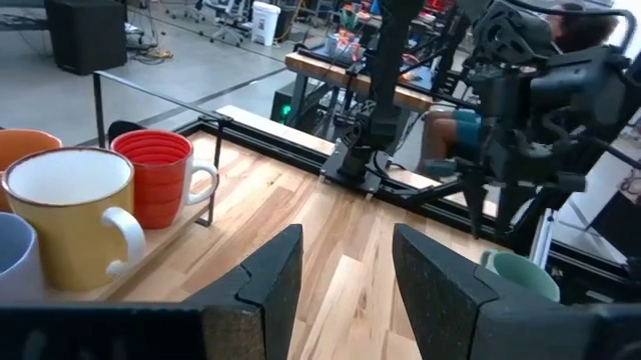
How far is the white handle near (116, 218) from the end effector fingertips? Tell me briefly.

Looks like 246 millimeters.

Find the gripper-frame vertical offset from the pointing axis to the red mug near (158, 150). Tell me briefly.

You'd move 46 millimeters down.

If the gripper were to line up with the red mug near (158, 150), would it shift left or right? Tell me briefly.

left

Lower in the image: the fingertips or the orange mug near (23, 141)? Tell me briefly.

In the image, the fingertips appear lower than the orange mug near (23, 141).

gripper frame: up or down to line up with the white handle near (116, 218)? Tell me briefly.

Move the gripper down.

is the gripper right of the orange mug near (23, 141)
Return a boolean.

true

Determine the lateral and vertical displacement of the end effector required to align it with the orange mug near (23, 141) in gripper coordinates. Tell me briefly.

You'd move 340 millimeters to the left and 22 millimeters down.

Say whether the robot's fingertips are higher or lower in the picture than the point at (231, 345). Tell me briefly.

In the picture, the robot's fingertips appear higher than the point at (231, 345).

